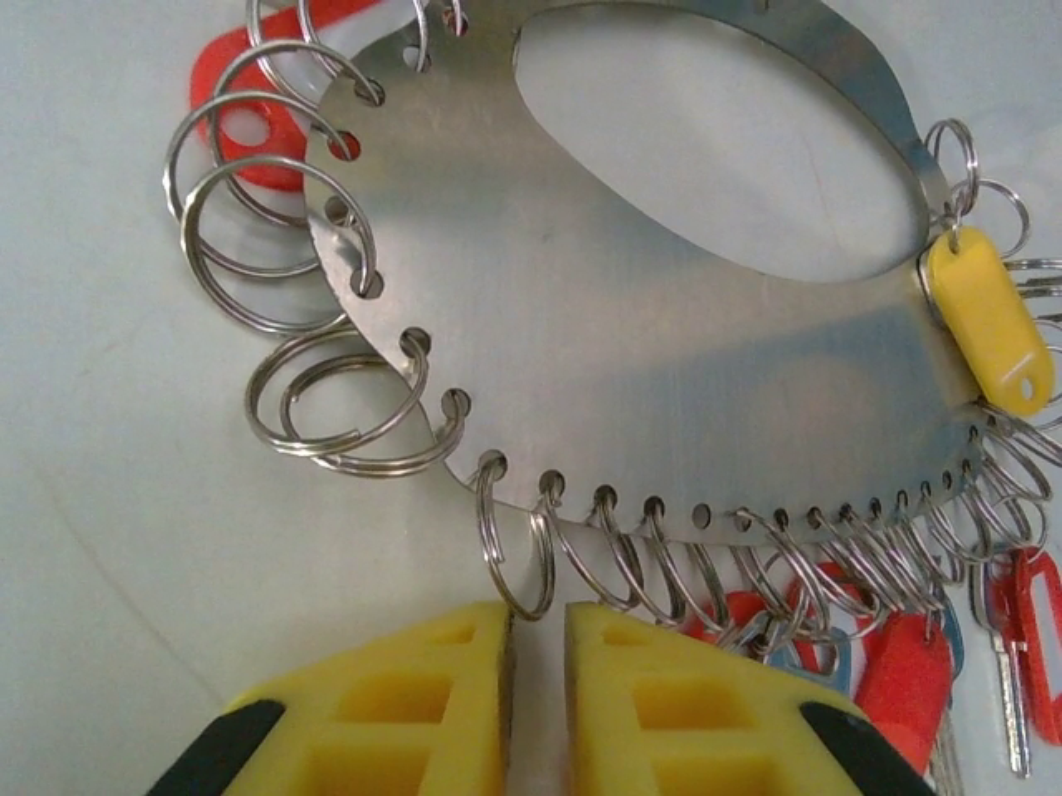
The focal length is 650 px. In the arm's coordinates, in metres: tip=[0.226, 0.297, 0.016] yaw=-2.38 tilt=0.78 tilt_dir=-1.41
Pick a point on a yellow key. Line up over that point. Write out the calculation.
Yellow key: at (998, 335)
Spot straight below the gripper: (531, 628)
Offset right in the picture ≈ 0.115 m
Offset up in the picture ≈ 0.056 m
Picture right, in the arm's axes = (cos(yaw), sin(yaw)) = (cos(-2.38), sin(-2.38)) = (-0.724, -0.690)
Picture up, in the arm's axes = (-sin(yaw), cos(yaw)) = (0.690, -0.724)
Move = offset right · picture right + offset up · picture up = 0.115 · (-0.724, -0.690) + 0.056 · (0.690, -0.724) = (-0.045, -0.120) m
New position = tip + move = (0.226, 0.297) + (-0.045, -0.120) = (0.181, 0.177) m
Length of the move = √((-0.045)² + (-0.120)²) = 0.128 m
Lined up to begin with (within 0.02 m)? 0.128 ≥ 0.02, so no
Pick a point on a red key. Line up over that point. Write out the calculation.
Red key: at (1037, 584)
Spot straight below the gripper: (531, 628)
Offset right in the picture ≈ 0.142 m
Offset up in the picture ≈ -0.002 m
Picture right, in the arm's axes = (cos(yaw), sin(yaw)) = (cos(-2.38), sin(-2.38)) = (-0.724, -0.690)
Picture up, in the arm's axes = (-sin(yaw), cos(yaw)) = (0.690, -0.724)
Move = offset right · picture right + offset up · picture up = 0.142 · (-0.724, -0.690) + (-0.002) · (0.690, -0.724) = (-0.104, -0.097) m
New position = tip + move = (0.226, 0.297) + (-0.104, -0.097) = (0.122, 0.200) m
Length of the move = √((-0.104)² + (-0.097)²) = 0.142 m
Lined up to begin with (within 0.02 m)? 0.142 ≥ 0.02, so no
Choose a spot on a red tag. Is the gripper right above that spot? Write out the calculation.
Red tag: at (905, 687)
Spot straight below the gripper: (531, 628)
Offset right in the picture ≈ 0.079 m
Offset up in the picture ≈ -0.017 m
Picture right, in the arm's axes = (cos(yaw), sin(yaw)) = (cos(-2.38), sin(-2.38)) = (-0.724, -0.690)
Picture up, in the arm's axes = (-sin(yaw), cos(yaw)) = (0.690, -0.724)
Move = offset right · picture right + offset up · picture up = 0.079 · (-0.724, -0.690) + (-0.017) · (0.690, -0.724) = (-0.069, -0.042) m
New position = tip + move = (0.226, 0.297) + (-0.069, -0.042) = (0.157, 0.255) m
Length of the move = √((-0.069)² + (-0.042)²) = 0.081 m
Lined up (within 0.02 m)? 0.081 ≥ 0.02, so no
